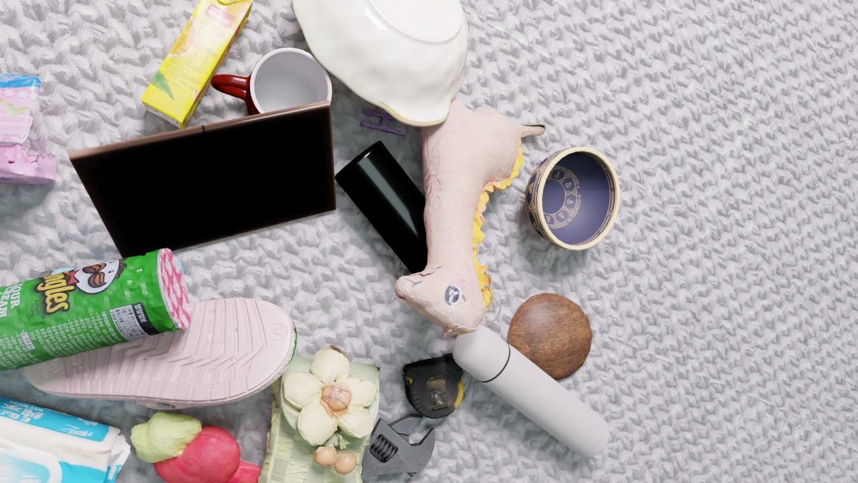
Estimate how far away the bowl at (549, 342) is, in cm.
72.6
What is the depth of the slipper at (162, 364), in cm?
56.8
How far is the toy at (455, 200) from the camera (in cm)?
62.0
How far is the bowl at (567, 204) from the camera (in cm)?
69.8
